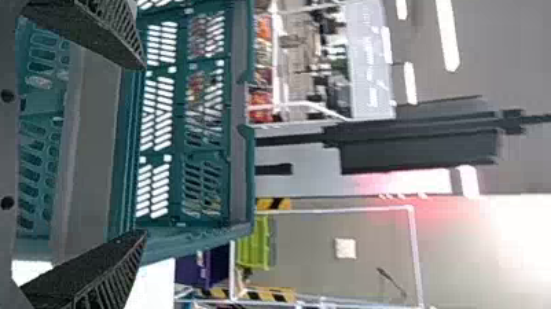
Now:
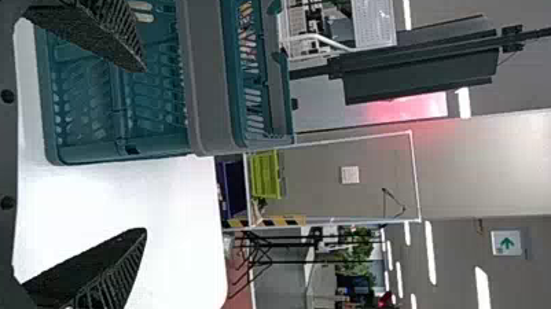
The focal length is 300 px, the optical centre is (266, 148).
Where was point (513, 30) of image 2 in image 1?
[511, 114]
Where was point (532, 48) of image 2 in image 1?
[533, 132]
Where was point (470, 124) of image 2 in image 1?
[473, 204]
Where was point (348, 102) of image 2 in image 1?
[344, 171]
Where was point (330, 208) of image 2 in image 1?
[321, 284]
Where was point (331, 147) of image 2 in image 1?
[326, 216]
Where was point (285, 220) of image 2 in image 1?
[272, 294]
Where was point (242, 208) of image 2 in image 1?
[224, 276]
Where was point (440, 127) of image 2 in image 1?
[443, 204]
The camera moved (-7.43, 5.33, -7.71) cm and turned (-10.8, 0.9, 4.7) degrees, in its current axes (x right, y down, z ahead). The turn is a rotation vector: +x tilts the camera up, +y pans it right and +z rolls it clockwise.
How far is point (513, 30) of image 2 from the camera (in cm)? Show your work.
In image 1: (511, 114)
Lens distortion: small
With the camera's turn undone = (511, 114) rotated by (10.8, -0.9, -4.7) degrees = (508, 35)
Disparity in x = 508 - 513 = -5 px, too small to triangulate
Estimated depth ~ 129.8 cm
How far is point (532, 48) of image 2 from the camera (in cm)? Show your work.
In image 1: (533, 132)
Lens distortion: small
With the camera's turn undone = (533, 132) rotated by (10.8, -0.9, -4.7) degrees = (529, 52)
Disparity in y = 52 - 48 = 4 px, too small to triangulate
Estimated depth ~ 245.4 cm
